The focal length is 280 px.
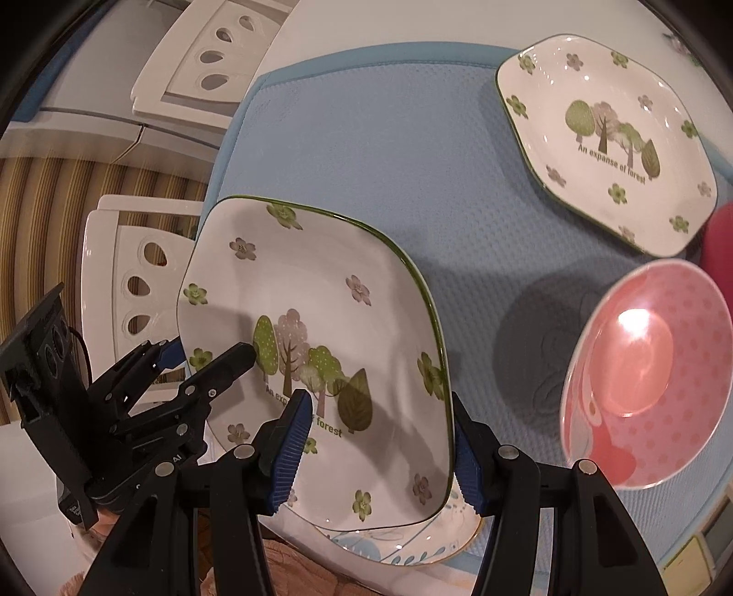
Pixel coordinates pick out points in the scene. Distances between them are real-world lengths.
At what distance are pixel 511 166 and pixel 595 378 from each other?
150 mm

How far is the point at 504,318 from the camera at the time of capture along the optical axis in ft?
0.525

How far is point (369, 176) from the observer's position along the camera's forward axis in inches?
7.54

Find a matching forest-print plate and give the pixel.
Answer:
(609, 138)

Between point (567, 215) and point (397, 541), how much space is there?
0.300m

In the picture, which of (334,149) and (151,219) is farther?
(151,219)

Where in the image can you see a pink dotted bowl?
(646, 390)

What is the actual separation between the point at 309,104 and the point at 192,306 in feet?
0.697

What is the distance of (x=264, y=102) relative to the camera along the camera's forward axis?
23.9cm

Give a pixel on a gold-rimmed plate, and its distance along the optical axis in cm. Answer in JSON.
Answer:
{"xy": [412, 546], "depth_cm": 19.3}

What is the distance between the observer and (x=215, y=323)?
0.172 metres

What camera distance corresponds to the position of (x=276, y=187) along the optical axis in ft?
0.776

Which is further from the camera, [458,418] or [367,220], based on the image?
[367,220]

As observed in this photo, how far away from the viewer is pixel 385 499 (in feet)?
0.414

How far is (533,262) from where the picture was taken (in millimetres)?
148

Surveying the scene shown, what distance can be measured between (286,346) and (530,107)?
22.9cm

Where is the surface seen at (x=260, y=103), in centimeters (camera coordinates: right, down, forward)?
(-11.9, -24.6, 24.2)

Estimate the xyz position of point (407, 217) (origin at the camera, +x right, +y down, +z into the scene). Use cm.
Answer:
(3.0, -6.7, 18.3)

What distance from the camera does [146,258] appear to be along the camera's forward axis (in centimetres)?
33.5

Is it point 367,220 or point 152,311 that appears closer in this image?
point 367,220
